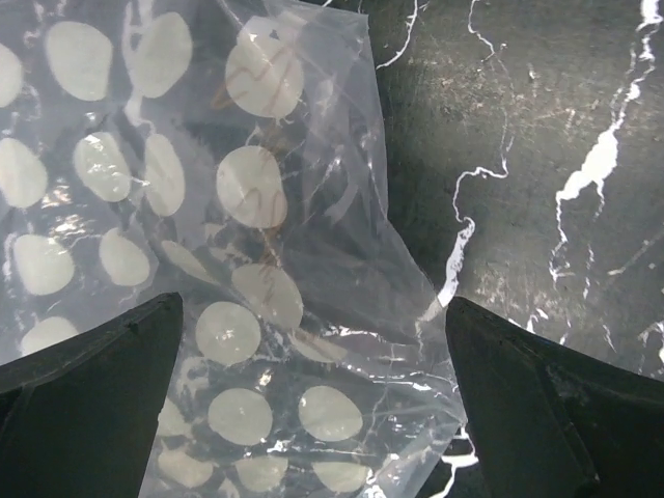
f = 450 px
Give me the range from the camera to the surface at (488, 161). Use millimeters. about 169 mm
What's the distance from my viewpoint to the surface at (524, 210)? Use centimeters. about 17.3 cm
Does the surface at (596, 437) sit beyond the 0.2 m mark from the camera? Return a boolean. false
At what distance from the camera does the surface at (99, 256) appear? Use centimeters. about 20.2 cm
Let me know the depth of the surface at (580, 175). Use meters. about 0.167 m
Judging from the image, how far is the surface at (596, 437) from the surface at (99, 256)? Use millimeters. about 200 mm
